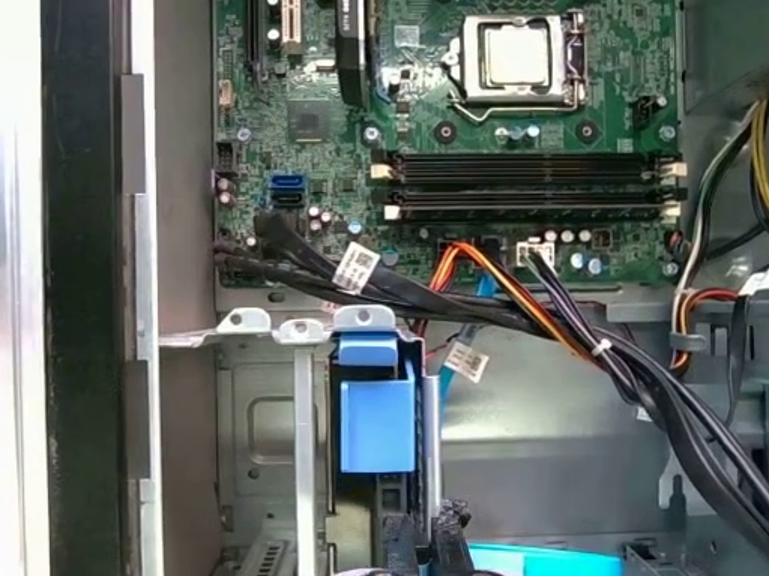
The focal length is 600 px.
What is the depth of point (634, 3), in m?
0.314
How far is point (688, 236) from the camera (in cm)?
31.9
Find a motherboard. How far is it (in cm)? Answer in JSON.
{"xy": [421, 95], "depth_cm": 31.1}
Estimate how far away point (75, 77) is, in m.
0.150
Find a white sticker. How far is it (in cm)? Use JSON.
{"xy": [358, 264], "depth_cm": 23.9}
